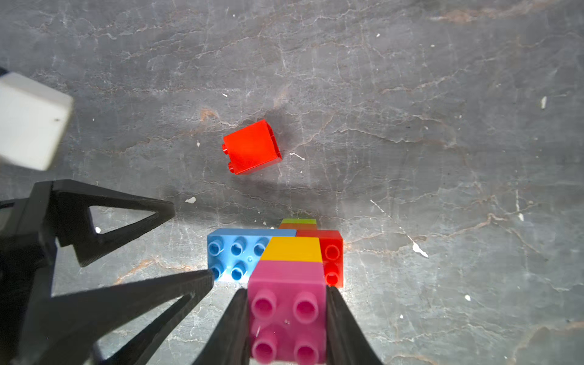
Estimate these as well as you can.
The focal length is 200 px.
1. Is the closest approach of the TCP's axis to the blue brick located at (236, 246) within 0.9 inches?
no
2. How far do the arm's fingertips sit from the pink brick located at (286, 286) (inches)? Leave out the unit.
0.8
3. The yellow brick located at (286, 248): how do the jaws need to move on all three axes to get there (inches)? Leave out the unit. Count right and up and forward as positive.
(0.0, 0.2, 0.9)
4. Work out how far the blue brick located at (236, 246) is from the camera's viewpoint. Answer in inches. Leave out the unit.
5.7
